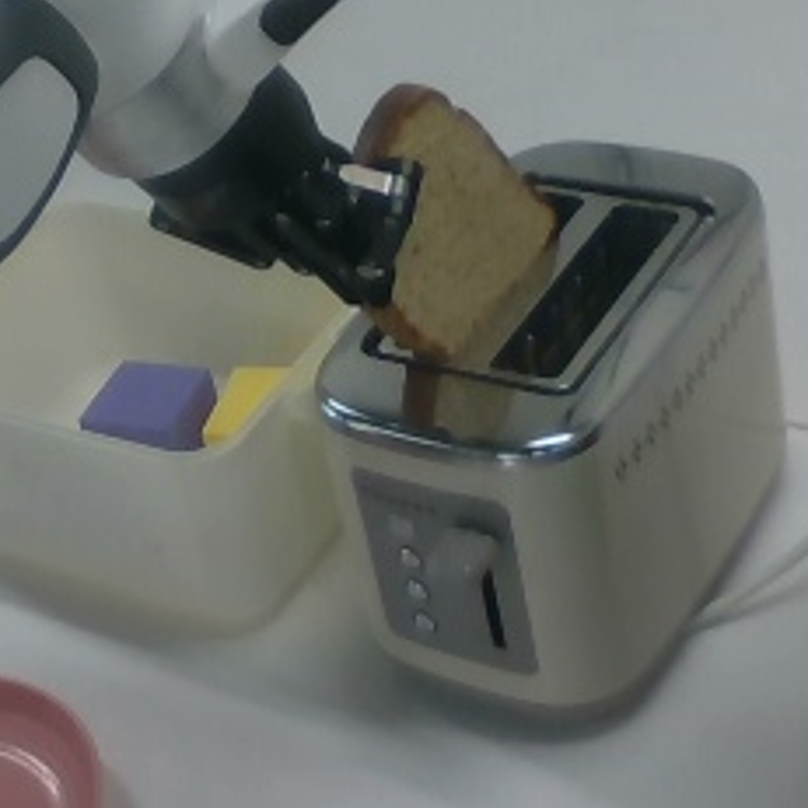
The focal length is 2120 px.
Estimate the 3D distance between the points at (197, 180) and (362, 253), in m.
0.122
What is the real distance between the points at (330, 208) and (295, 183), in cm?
3.2
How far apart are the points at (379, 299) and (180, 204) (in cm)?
14.8
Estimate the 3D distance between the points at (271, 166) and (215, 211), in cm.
2.9
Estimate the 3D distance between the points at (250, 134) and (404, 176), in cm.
8.1
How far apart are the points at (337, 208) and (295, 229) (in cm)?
2.0
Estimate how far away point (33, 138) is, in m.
0.703
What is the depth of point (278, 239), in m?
0.904
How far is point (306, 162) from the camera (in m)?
0.840
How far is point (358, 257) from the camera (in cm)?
91.5
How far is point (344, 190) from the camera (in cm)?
85.6
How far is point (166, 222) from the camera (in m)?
0.917
